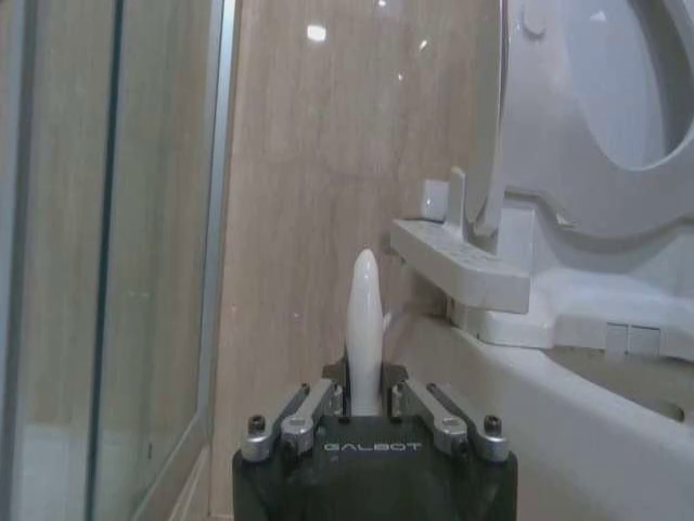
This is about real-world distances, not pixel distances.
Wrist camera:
How far apart, point to point, are the spot at (x=501, y=212) and the spot at (x=451, y=251)?

99 mm

how far between the spot at (x=654, y=191) and the spot at (x=660, y=248)

78 mm

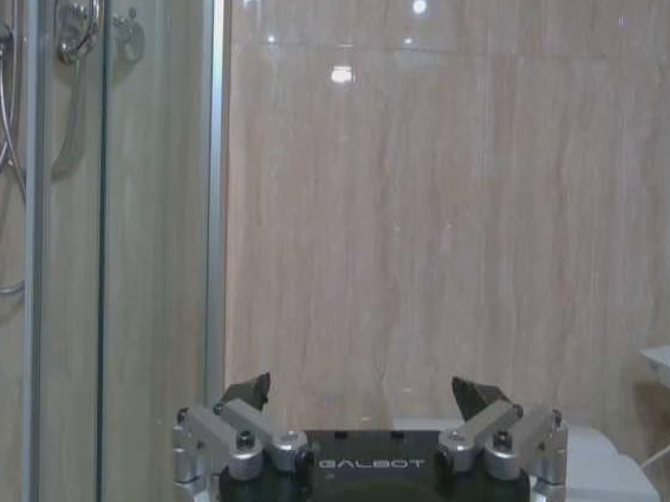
How far apart, point to point, are the spot at (x=668, y=171) and the spot at (x=417, y=30)?

671 mm

how far between the spot at (x=578, y=10) and the spot at (x=571, y=56)

77 mm

